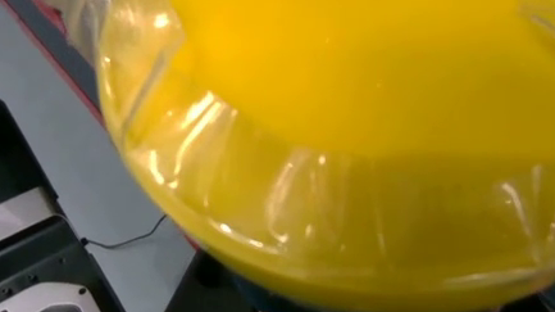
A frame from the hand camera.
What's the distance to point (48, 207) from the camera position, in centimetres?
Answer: about 50.9 cm
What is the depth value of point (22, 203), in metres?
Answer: about 0.507 m
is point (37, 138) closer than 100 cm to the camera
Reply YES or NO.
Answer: NO
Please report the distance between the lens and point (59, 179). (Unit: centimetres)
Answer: about 149.0 cm
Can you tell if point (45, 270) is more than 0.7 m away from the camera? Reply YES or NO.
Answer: NO
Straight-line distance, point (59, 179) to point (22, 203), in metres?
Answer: about 1.080 m
